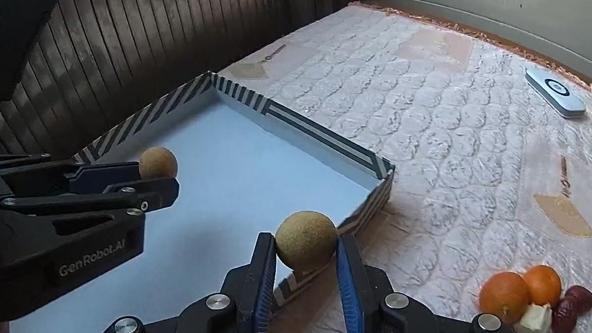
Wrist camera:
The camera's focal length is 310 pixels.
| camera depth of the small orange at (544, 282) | 5.3 inches |
